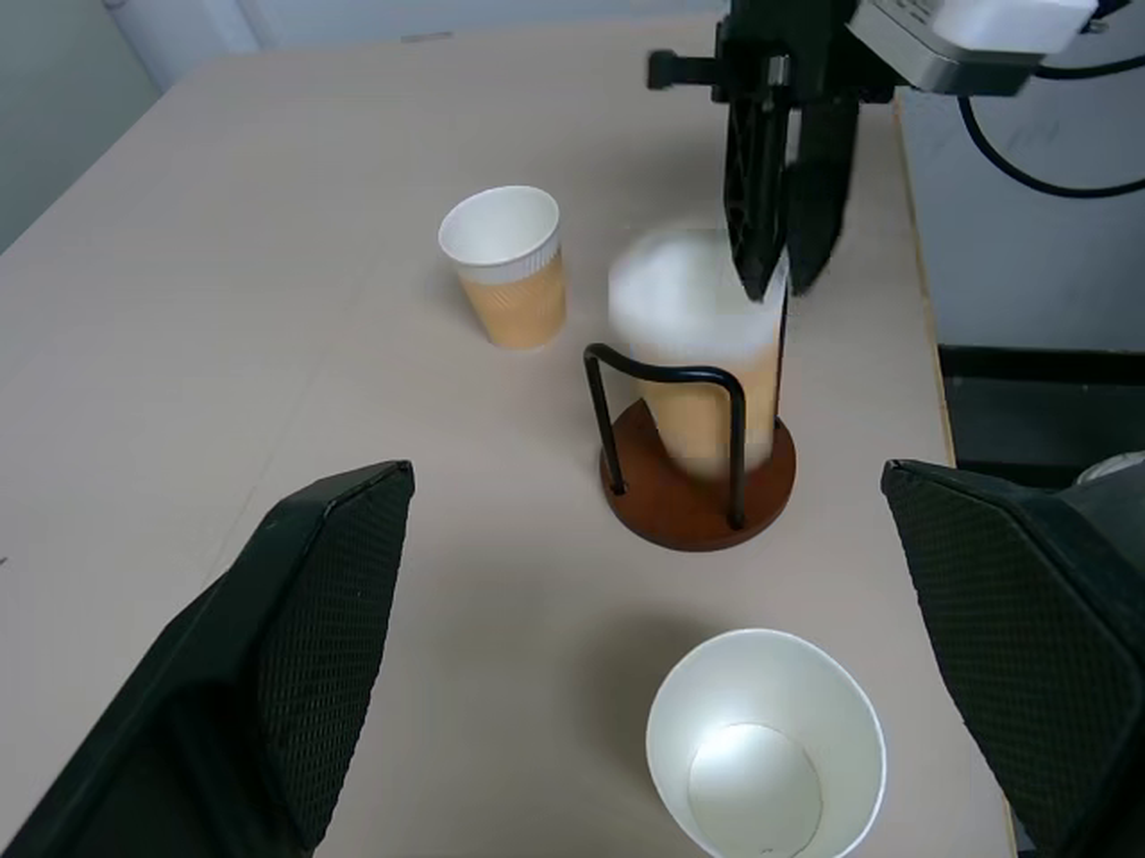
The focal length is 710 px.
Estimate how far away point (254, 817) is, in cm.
6.3
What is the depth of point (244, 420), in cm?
46.8
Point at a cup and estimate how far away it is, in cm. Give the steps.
Position in the image: (498, 236)
Edges: (496, 189), (508, 347)
Apparent span = √((508 - 496)² + (347 - 189)²) = 158 px
Actual span ≈ 9.7 cm
Depth = focal length · actual span / apparent span = 710 · 9.7 / 158 = 43.6 cm
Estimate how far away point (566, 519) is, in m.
0.38
